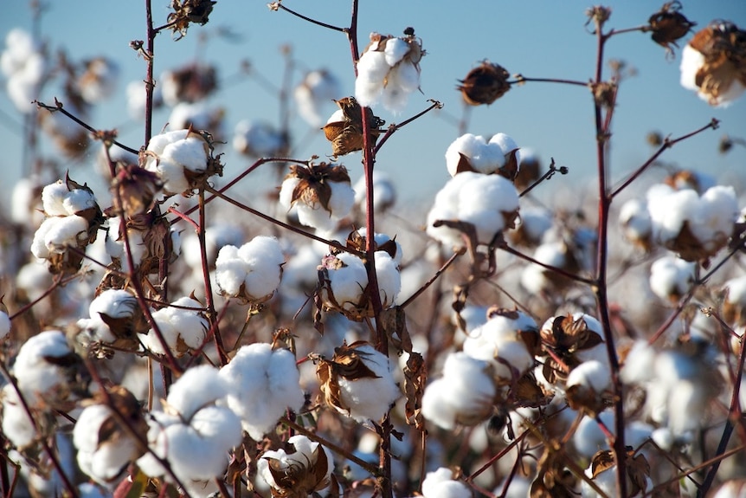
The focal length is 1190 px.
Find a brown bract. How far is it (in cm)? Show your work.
Location: (343, 370)
Opposite edges: (326, 403), (360, 340)
Span in pixels = √((360 - 326)² + (403 - 340)²) = 72 px
True span ≈ 5.8 cm
Depth = focal length × true span / span in pixels = 1190 × 5.8 / 72 = 95.9 cm
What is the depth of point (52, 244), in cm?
101.6
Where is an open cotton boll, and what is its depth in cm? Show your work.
Location: (262, 386)
Opposite edges: (260, 440), (263, 344)
Span in pixels = √((263 - 260)² + (440 - 344)²) = 96 px
True span ≈ 7.2 cm
Depth = focal length × true span / span in pixels = 1190 × 7.2 / 96 = 89.2 cm
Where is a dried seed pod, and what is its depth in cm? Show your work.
Location: (485, 84)
Opposite edges: (461, 95), (508, 73)
Span in pixels = √((508 - 461)² + (95 - 73)²) = 52 px
True span ≈ 4.3 cm
Depth = focal length × true span / span in pixels = 1190 × 4.3 / 52 = 98.4 cm
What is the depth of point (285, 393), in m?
0.894
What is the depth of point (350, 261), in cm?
101.6
